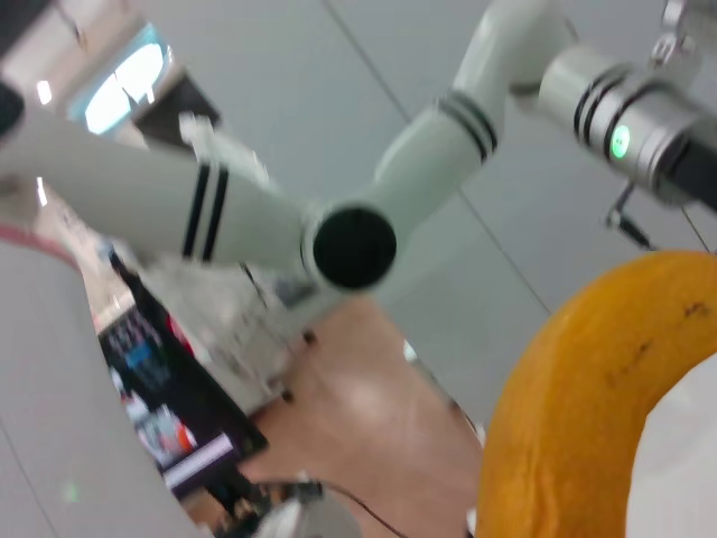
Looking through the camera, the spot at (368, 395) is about 2.23 m away.
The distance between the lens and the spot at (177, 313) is 2.18 m.
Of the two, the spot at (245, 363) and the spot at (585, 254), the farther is the spot at (245, 363).
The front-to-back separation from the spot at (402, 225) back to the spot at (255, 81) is 0.80 m.
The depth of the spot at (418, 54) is 1.20 m.
